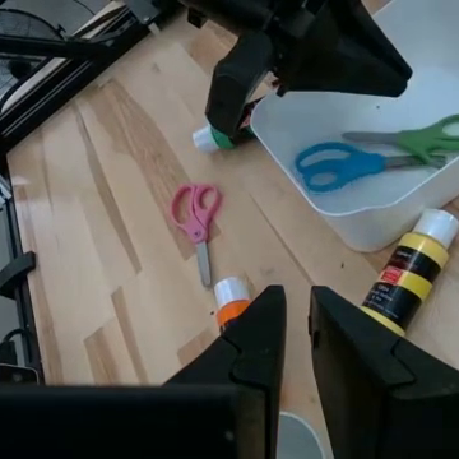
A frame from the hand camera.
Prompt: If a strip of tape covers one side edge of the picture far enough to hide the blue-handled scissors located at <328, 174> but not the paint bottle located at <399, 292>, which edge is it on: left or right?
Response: Left.

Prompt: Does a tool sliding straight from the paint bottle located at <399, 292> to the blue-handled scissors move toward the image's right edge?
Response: No.

